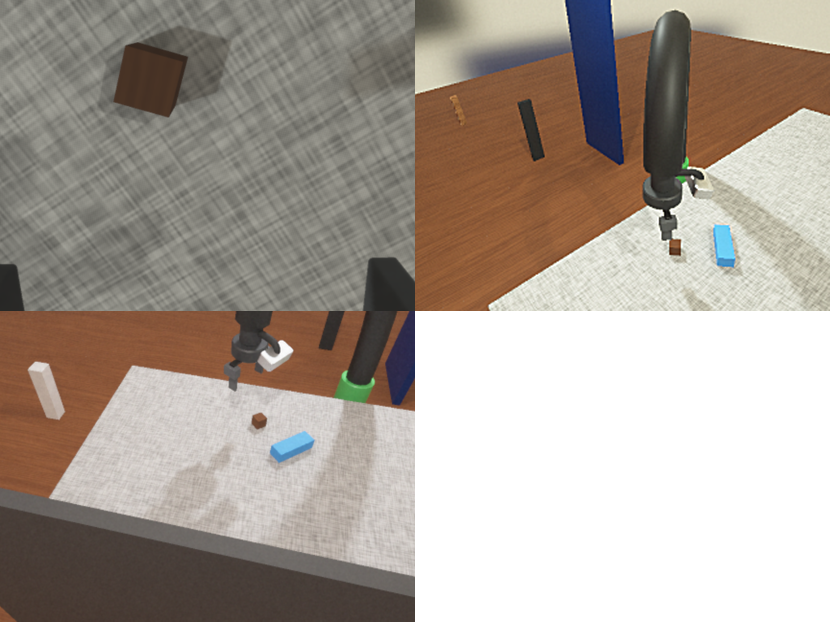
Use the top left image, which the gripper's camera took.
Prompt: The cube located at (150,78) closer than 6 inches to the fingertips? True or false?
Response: true

